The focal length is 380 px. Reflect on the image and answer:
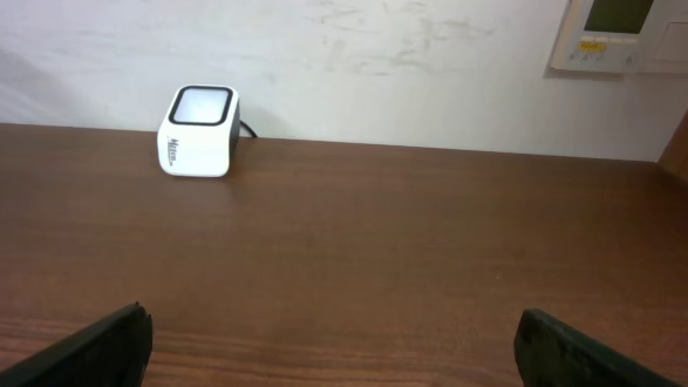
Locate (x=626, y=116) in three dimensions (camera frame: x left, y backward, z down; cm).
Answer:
(-45.1, -61.4, -12.3)

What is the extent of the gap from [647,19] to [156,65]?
70.6cm

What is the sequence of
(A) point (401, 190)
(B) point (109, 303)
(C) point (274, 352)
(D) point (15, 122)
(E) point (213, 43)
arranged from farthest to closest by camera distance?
(D) point (15, 122) → (E) point (213, 43) → (A) point (401, 190) → (B) point (109, 303) → (C) point (274, 352)

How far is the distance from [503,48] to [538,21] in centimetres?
5.6

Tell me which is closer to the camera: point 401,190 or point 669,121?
point 401,190

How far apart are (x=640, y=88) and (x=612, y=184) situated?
0.162 metres

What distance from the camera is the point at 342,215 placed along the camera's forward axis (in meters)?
0.439

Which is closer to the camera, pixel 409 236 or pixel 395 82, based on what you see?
pixel 409 236

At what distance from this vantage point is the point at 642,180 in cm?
58.8

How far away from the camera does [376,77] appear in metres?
0.577

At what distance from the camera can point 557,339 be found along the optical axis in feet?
0.262

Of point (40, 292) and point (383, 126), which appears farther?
point (383, 126)

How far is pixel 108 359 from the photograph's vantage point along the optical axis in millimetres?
77

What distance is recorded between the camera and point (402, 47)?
1.818 ft

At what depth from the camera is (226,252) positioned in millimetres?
368

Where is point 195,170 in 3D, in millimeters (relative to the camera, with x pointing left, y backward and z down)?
(192, -483, -29)

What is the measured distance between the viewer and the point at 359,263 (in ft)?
1.215

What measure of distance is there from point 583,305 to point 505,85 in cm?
35.9

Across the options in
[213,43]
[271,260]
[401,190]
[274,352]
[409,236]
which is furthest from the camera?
[213,43]

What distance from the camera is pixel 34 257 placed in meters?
0.341

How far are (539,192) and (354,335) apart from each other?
364 millimetres

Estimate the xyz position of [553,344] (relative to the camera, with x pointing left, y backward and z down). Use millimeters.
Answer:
(-44, -81, 32)

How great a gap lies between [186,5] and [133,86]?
0.511 ft
